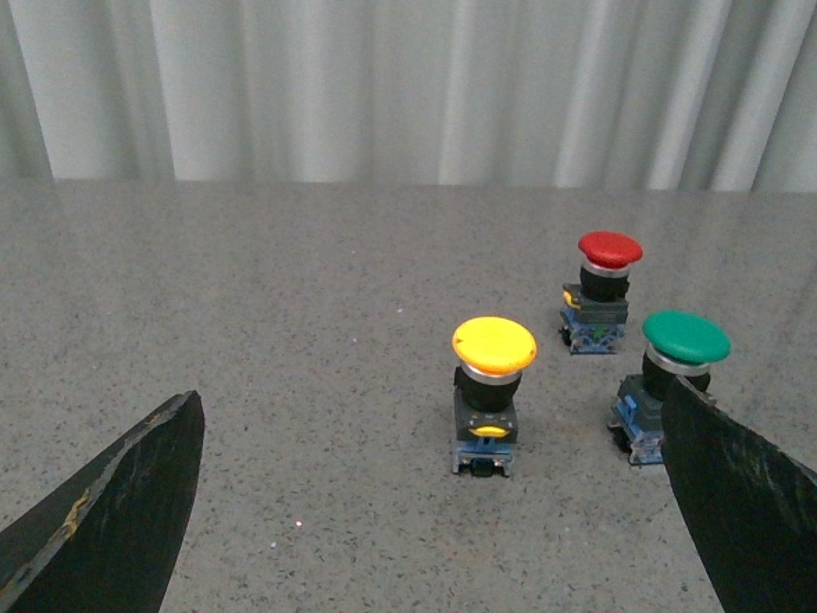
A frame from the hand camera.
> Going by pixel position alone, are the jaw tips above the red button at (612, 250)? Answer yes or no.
No
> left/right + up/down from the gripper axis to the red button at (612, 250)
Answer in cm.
13.9 cm right, then 8.1 cm down
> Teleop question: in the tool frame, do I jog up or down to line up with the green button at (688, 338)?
Down
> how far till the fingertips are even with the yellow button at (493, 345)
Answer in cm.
13.0 cm
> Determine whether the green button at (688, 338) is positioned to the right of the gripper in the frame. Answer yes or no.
Yes
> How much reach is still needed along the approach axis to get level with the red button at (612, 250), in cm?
22.8 cm
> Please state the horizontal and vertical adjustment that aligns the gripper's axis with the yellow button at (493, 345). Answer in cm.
4.8 cm right, then 8.1 cm down
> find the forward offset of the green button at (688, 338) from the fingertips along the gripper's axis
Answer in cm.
13.7 cm
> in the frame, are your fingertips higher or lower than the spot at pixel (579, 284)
Lower
